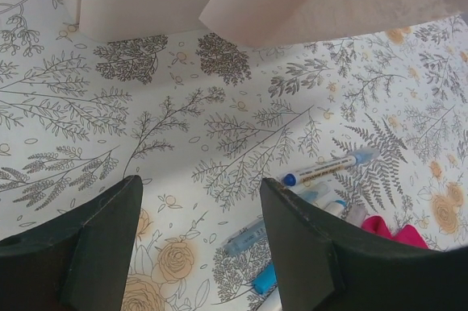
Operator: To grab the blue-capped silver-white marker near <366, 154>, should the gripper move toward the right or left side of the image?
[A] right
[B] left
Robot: A
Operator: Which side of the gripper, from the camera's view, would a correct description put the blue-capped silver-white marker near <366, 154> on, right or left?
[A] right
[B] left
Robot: A
